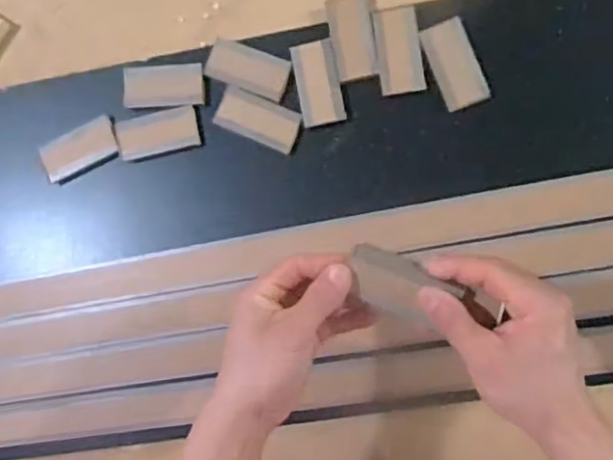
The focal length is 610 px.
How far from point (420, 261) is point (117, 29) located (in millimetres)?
416

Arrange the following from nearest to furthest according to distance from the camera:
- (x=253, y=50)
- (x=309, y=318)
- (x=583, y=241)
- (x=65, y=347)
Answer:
1. (x=309, y=318)
2. (x=583, y=241)
3. (x=253, y=50)
4. (x=65, y=347)

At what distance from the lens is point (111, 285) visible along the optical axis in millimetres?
652

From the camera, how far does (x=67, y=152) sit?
0.617m

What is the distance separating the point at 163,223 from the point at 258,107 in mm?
147

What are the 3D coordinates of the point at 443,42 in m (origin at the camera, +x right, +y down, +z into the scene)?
(0.127, -0.171, 0.564)

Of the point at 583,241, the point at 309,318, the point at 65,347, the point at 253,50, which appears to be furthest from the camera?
the point at 65,347

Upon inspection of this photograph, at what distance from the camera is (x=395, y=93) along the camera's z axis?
57.0cm

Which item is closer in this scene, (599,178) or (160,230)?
(599,178)

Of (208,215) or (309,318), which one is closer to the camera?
(309,318)

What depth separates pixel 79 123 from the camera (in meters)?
0.616

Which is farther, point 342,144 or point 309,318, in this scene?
point 342,144

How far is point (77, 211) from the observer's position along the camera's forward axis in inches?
24.38

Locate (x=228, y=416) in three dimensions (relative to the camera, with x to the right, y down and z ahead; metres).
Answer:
(-0.051, 0.123, 0.400)

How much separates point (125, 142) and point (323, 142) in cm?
19.4

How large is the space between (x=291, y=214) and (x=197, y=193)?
0.096 metres

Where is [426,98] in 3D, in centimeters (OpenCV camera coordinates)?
(11.2, -12.2, 57.0)

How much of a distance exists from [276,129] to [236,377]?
26.7cm

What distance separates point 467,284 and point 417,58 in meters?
0.271

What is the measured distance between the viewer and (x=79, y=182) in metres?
0.620

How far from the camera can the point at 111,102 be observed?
61.6cm

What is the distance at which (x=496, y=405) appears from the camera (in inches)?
14.67

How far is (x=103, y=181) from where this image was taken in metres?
0.618
